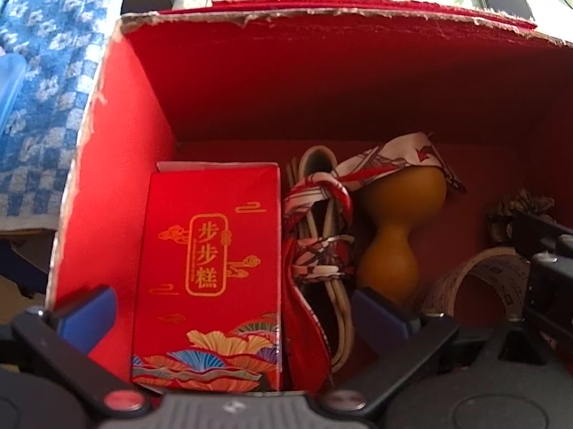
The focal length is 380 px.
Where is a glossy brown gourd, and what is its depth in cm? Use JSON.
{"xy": [409, 196], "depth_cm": 20.4}
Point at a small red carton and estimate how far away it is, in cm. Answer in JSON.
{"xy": [206, 306], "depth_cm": 19.9}
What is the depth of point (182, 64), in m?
0.209
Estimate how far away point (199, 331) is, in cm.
19.4
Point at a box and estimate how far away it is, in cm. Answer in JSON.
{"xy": [517, 107], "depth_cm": 21.0}
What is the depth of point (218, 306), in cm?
19.8
